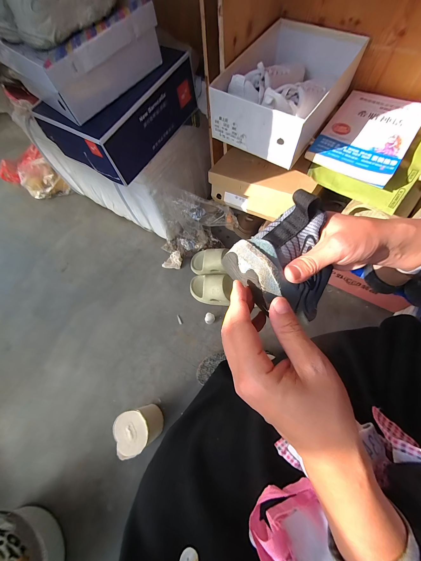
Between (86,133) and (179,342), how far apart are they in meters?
0.588

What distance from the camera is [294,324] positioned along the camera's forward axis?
172mm

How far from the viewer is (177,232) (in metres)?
0.761

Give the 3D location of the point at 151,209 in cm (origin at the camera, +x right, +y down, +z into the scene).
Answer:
(-19.1, -22.9, 71.2)

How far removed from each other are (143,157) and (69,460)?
0.836m

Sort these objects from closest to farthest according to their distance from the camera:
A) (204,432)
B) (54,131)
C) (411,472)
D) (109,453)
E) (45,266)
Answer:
(411,472), (204,432), (54,131), (109,453), (45,266)

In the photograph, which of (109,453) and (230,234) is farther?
(230,234)

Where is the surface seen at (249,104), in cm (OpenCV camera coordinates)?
(7.1, -32.1, 40.0)

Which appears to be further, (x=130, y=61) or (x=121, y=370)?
(x=121, y=370)

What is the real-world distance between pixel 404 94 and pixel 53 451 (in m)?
1.261

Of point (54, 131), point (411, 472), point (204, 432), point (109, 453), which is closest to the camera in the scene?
point (411, 472)

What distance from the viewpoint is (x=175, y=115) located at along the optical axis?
54.5cm

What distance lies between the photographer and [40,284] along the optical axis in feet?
2.743

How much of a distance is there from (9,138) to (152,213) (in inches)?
48.32

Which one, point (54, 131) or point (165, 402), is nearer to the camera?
point (54, 131)

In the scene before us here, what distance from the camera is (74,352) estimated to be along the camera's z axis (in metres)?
0.734

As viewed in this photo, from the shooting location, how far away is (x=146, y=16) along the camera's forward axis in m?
0.406

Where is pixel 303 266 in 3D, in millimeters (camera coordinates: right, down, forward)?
(86, -13, 204)

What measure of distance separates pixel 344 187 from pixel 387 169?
0.077 metres

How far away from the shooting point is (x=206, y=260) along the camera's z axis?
0.778m

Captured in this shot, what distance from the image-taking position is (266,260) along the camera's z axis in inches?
7.67

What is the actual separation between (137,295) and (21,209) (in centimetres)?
70.2

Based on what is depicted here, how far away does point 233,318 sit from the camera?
175 millimetres
